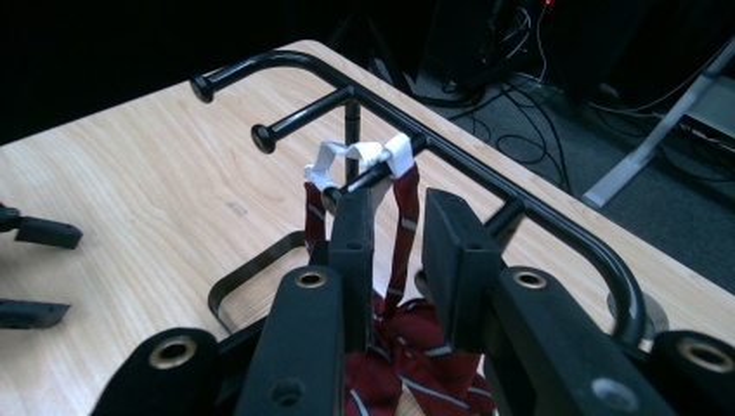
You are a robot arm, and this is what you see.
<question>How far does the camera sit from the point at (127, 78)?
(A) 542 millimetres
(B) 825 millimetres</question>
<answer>B</answer>
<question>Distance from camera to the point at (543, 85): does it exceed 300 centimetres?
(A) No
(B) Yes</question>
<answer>A</answer>
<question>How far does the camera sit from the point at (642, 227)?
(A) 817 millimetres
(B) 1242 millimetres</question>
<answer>B</answer>
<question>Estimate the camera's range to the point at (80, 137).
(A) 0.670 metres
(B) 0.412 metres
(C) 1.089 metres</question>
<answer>B</answer>
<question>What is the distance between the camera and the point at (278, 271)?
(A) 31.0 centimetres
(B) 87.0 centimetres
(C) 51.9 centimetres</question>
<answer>A</answer>
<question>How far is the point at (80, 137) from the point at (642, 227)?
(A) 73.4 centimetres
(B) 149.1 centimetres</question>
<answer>B</answer>
